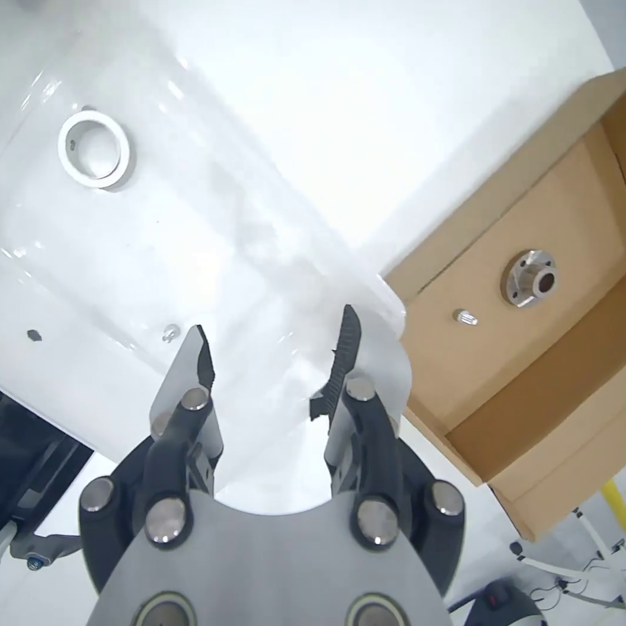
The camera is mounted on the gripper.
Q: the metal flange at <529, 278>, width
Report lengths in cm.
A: 5.4
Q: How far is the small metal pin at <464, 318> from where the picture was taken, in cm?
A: 28.1
